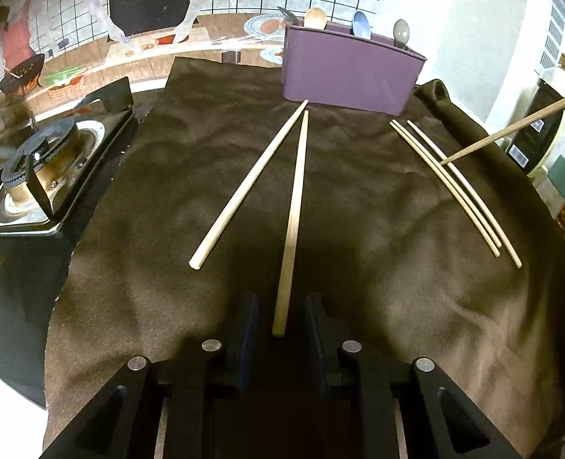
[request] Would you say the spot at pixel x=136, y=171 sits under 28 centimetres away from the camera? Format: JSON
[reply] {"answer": true}
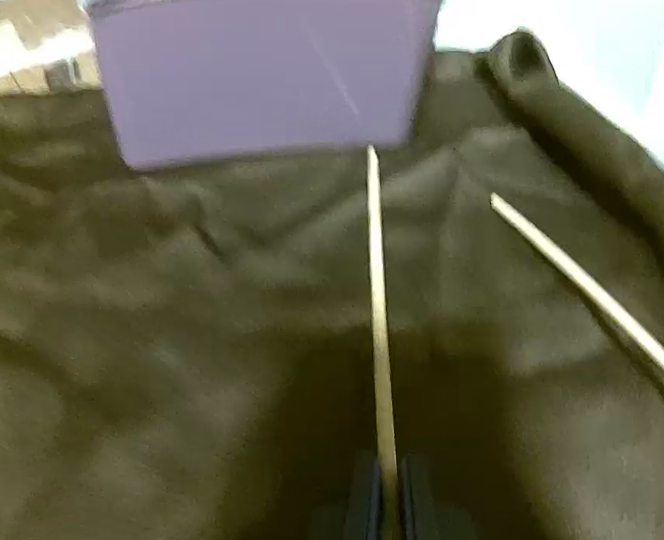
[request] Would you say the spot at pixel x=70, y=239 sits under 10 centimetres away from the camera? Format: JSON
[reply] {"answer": false}
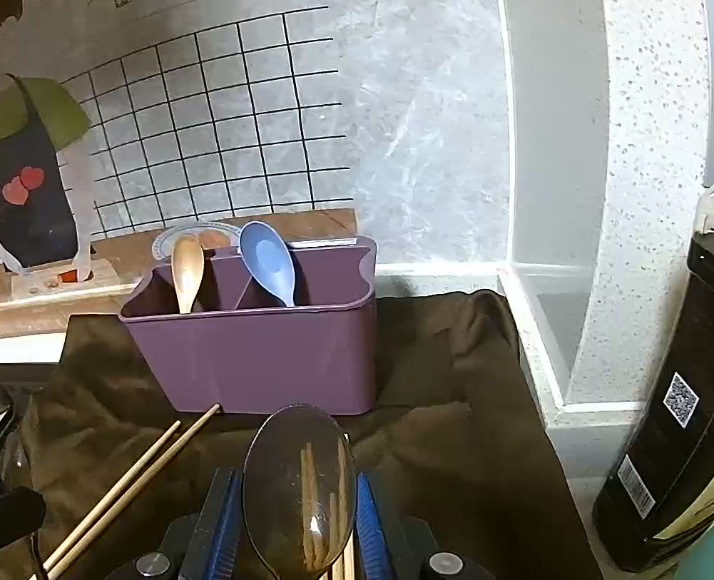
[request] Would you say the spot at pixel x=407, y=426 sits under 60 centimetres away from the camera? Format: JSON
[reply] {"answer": true}
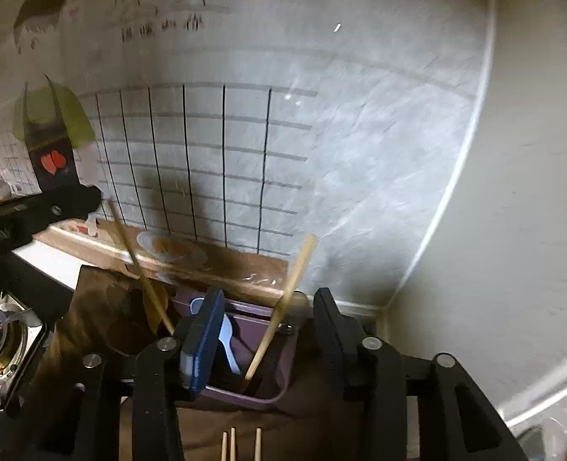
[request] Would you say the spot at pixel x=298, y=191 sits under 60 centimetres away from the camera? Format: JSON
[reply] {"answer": true}
